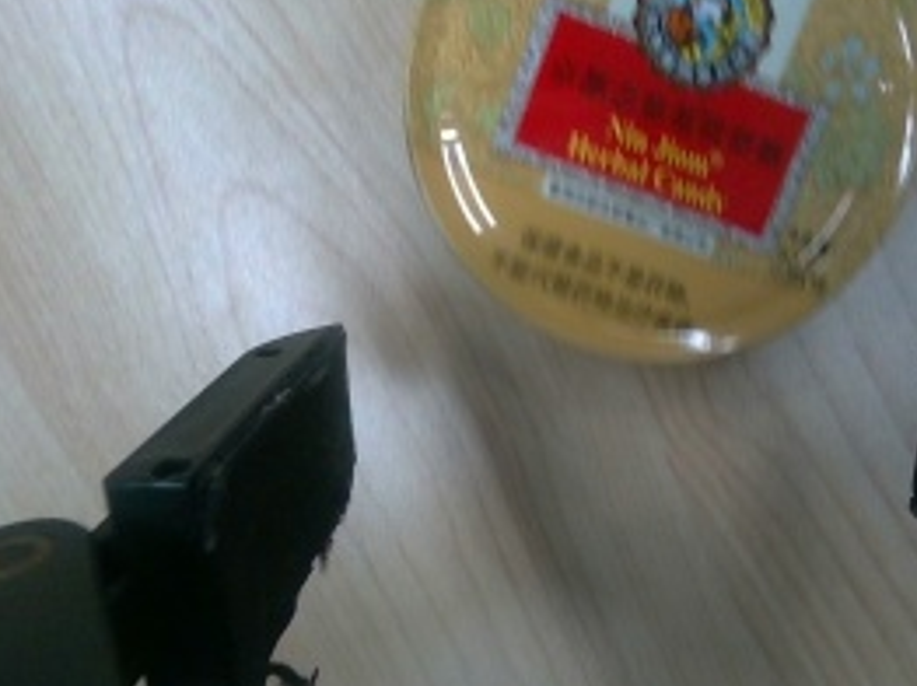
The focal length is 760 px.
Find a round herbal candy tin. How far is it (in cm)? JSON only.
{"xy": [666, 110], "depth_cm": 10.1}
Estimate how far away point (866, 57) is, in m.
0.10
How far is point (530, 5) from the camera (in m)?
0.10
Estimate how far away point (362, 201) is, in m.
0.12
